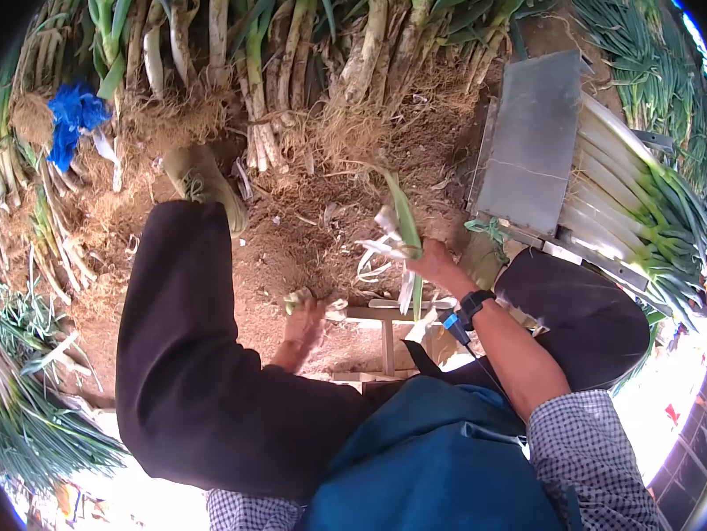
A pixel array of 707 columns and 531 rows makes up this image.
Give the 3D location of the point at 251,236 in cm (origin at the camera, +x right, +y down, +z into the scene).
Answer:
(-21.1, -6.1, 53.4)

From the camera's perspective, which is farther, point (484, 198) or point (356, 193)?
point (356, 193)

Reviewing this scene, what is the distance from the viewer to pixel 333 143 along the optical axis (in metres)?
0.41

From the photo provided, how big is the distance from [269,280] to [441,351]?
0.55 metres

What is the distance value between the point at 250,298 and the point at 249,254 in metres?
0.10

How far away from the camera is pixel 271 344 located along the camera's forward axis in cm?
64.0

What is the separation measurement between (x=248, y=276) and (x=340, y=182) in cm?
28.0

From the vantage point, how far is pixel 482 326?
0.38m

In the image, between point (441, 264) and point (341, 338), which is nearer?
point (441, 264)

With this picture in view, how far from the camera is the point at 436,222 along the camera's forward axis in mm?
607

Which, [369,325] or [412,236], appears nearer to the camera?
[412,236]

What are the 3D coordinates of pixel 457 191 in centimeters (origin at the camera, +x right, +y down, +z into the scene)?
(24.4, -17.5, 59.4)

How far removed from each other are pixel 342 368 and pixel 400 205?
47.3 centimetres

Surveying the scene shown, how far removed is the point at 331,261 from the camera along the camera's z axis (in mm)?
579

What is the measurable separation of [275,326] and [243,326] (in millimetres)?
82

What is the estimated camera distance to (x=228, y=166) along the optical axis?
0.47 meters

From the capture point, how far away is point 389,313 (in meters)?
0.65

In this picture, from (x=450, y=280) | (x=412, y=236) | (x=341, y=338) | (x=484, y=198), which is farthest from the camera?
(x=341, y=338)

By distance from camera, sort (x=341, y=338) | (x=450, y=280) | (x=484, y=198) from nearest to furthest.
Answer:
(x=484, y=198) < (x=450, y=280) < (x=341, y=338)

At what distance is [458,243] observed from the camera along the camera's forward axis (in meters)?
0.66

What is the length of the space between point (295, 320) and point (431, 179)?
1.384 feet

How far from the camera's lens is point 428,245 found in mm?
502

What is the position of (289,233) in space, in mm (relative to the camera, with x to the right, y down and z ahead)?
(-132, -66, 548)
